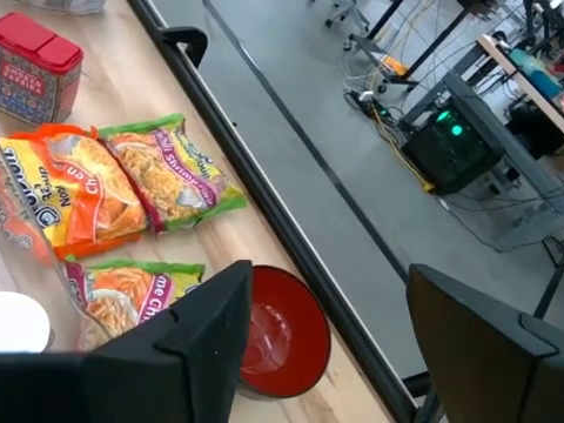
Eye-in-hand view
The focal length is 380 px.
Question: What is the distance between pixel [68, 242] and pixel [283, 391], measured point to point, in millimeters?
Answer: 215

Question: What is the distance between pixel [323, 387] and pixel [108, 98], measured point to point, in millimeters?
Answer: 410

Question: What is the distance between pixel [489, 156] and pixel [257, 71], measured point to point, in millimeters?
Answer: 1613

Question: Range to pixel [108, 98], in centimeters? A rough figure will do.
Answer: 46

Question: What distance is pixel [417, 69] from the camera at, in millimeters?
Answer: 3348

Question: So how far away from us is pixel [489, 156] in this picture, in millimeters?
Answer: 2477

